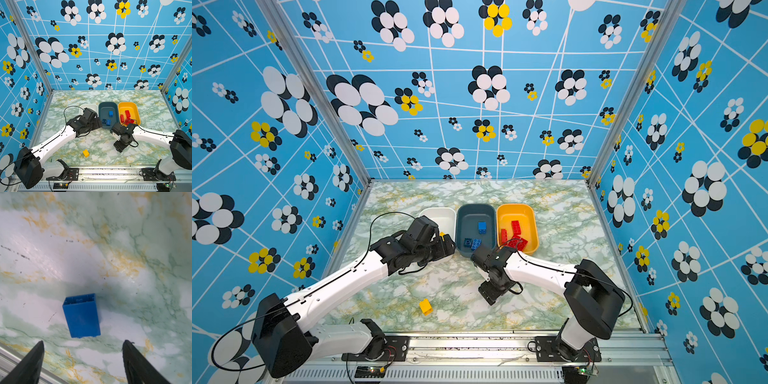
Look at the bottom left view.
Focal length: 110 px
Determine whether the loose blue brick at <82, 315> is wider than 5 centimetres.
No
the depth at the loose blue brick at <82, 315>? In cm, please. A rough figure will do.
Approximately 10 centimetres.
